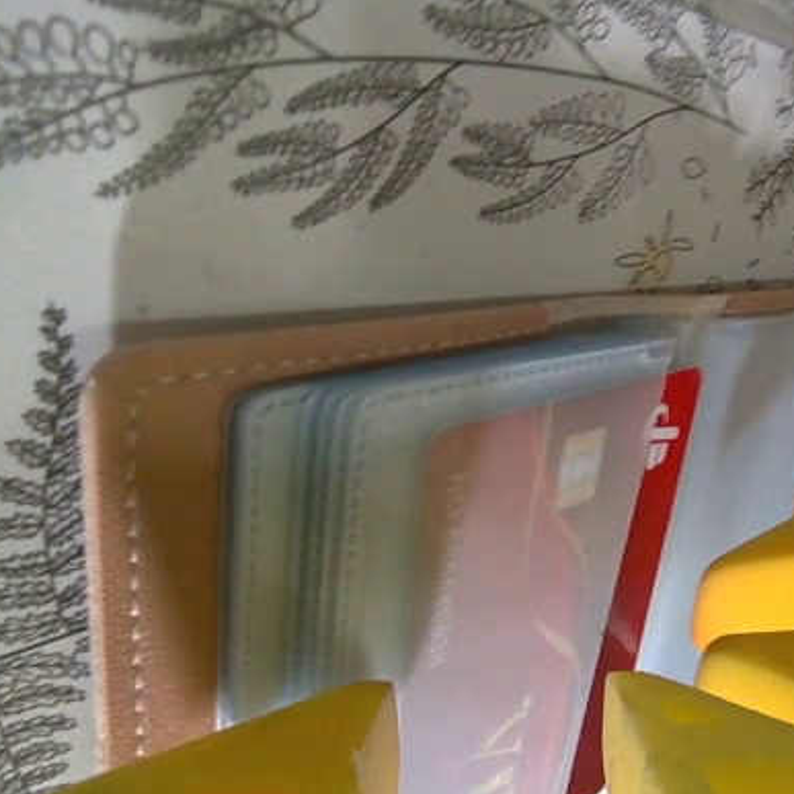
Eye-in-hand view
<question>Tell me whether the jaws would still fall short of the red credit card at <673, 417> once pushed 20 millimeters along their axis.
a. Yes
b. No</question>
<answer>a</answer>
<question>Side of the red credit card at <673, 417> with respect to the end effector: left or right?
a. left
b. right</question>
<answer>b</answer>
